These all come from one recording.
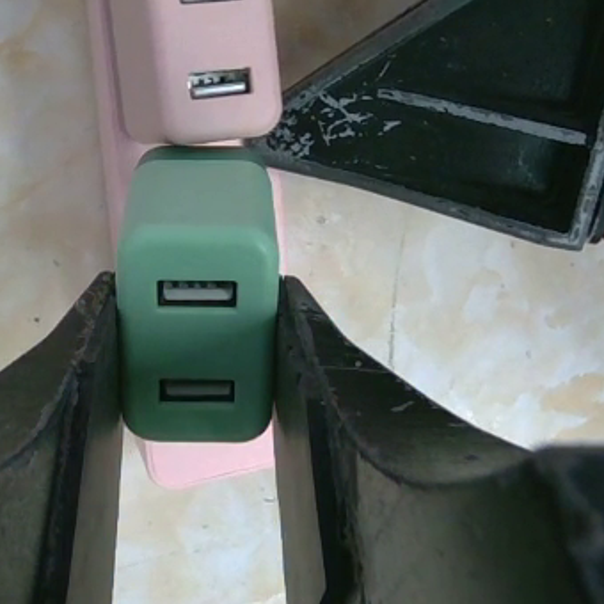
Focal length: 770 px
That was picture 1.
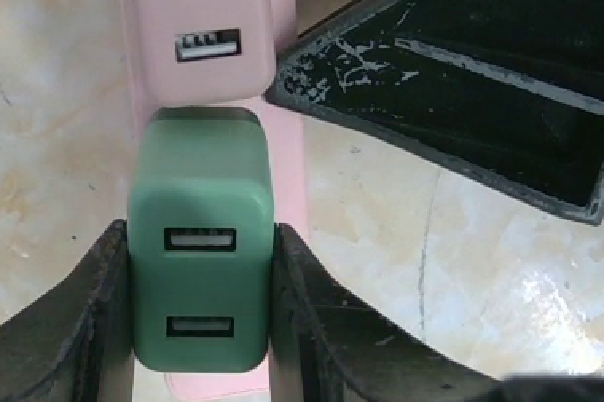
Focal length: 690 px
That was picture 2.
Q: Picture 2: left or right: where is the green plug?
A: left
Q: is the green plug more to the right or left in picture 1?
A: left
